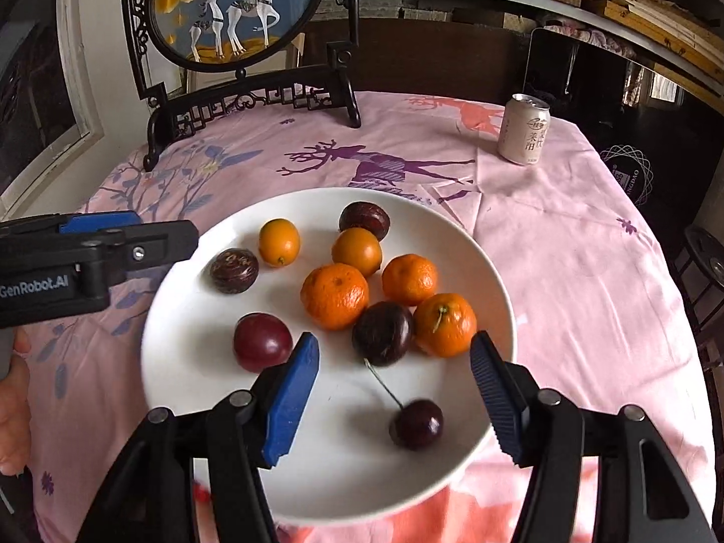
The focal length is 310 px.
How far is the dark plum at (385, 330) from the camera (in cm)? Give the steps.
Actual span ≈ 3.9 cm
Endpoints: (366, 359), (403, 306)
Span in the image = √((403 − 366)² + (359 − 306)²) = 65 px
Depth = focal length × actual span ÷ span in the image = 310 × 3.9 ÷ 65 = 18.6 cm
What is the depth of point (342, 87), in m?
0.448
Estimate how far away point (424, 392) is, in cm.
17.7
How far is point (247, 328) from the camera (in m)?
0.162
